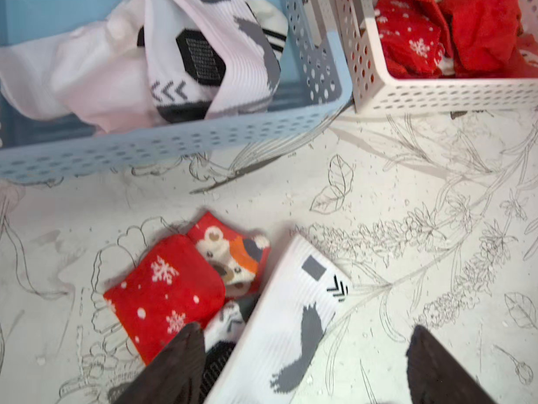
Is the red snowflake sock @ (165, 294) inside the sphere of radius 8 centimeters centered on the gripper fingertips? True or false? false
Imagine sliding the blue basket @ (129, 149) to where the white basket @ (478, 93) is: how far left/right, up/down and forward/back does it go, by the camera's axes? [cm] 31.5 right, 6.2 up, 8.8 forward
